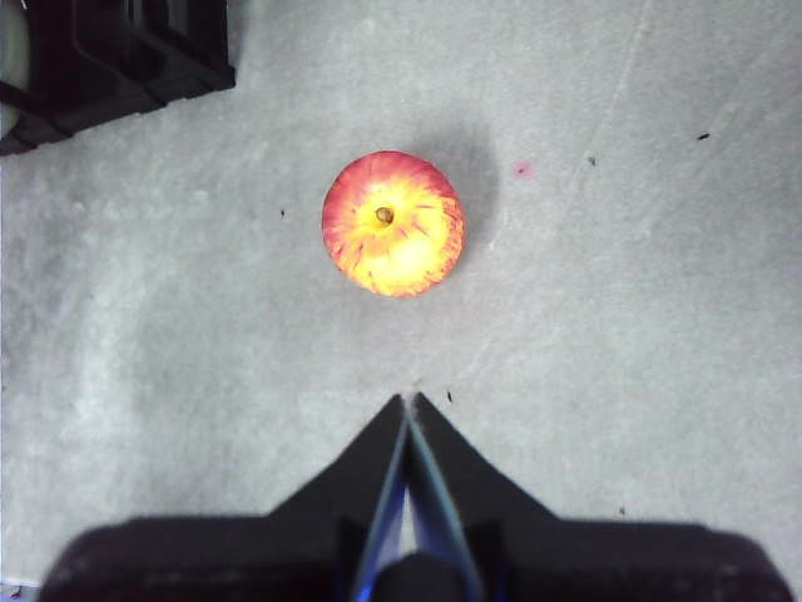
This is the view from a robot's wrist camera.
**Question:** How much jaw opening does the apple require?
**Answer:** 7.3 cm.

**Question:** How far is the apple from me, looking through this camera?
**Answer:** 27.6 cm.

